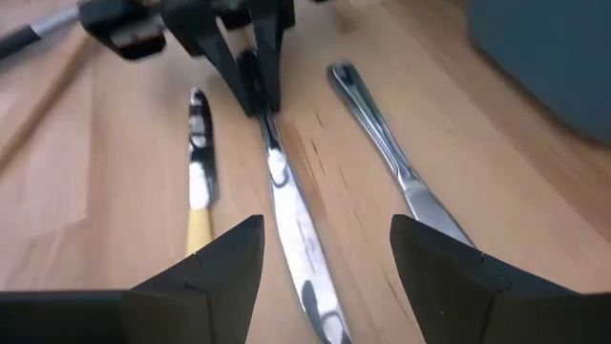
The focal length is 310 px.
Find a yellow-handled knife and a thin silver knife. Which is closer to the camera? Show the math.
Yellow-handled knife: pixel (202, 168), depth: about 19.5 cm
Thin silver knife: pixel (430, 211), depth: about 15.8 cm
Depths: 15.8 < 19.5
Closer: thin silver knife
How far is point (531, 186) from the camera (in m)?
0.158
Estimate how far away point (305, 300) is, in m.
0.146
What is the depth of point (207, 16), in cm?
19.9
